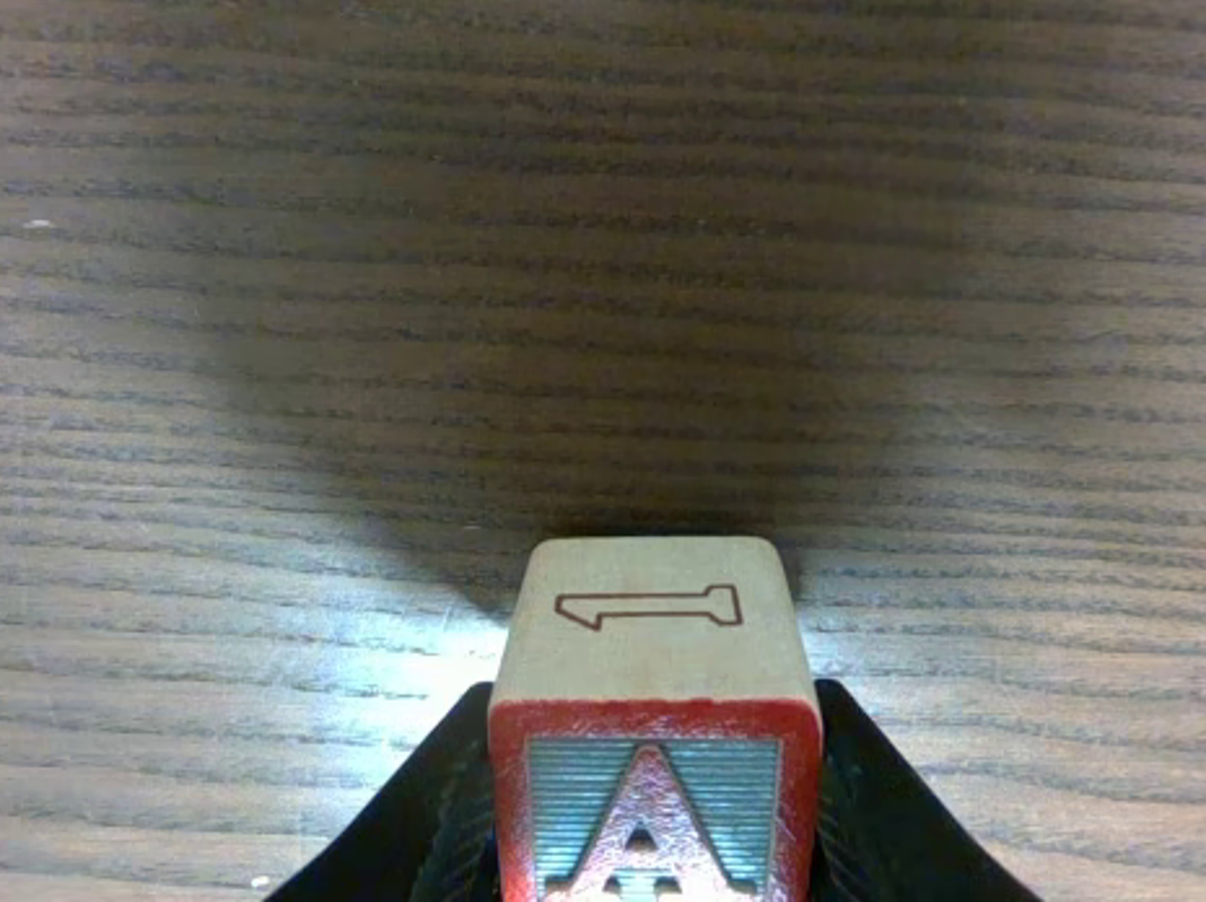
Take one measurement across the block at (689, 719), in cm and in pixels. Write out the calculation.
True size ~ 2.9 cm
Edge pixels: (491, 719), (818, 719)
Size in the image = 818 - 491 = 327 px
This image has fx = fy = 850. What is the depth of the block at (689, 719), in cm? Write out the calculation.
Depth = focal length * true size / size in the image = 850 * 2.9 / 327 = 7.5 cm
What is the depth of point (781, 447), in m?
0.102
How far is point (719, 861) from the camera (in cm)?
7.8
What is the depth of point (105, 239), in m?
0.092
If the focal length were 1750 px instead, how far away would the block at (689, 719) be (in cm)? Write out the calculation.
Depth = focal length * true size / size in the image = 1750 * 2.9 / 327 = 15.5 cm
